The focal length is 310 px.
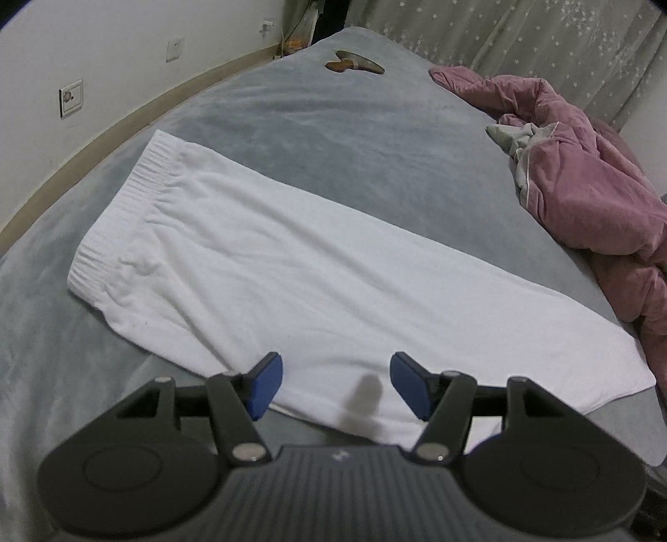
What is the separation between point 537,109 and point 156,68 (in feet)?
4.214

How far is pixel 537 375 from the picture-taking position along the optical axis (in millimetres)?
222

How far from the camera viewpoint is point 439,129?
48.3 cm

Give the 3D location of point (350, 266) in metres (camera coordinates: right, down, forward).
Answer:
(0.006, -0.014, 0.208)

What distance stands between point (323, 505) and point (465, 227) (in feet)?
1.027

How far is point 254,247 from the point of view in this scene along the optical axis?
18.6 cm

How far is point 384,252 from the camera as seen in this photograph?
227mm

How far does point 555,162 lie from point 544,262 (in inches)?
9.07

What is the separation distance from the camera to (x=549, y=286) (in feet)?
1.045

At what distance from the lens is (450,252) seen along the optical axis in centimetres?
26.4

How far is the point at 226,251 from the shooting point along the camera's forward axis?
0.177 meters

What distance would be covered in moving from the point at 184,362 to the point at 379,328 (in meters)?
0.115

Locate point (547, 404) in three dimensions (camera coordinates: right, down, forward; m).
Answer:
(0.059, 0.033, 0.070)

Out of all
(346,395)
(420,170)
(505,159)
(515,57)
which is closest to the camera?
(346,395)

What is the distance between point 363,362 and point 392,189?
18.6cm

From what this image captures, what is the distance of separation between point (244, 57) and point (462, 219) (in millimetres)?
1778

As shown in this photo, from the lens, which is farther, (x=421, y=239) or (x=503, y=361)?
(x=421, y=239)

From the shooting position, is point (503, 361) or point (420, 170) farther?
point (420, 170)

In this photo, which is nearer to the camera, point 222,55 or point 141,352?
point 141,352

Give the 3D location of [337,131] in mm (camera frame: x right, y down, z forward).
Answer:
(-4, -182, 331)

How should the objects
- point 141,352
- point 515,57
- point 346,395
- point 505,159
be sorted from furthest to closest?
point 515,57 > point 505,159 > point 346,395 > point 141,352

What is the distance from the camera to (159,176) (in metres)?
0.166

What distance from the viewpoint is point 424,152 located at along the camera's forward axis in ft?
1.261
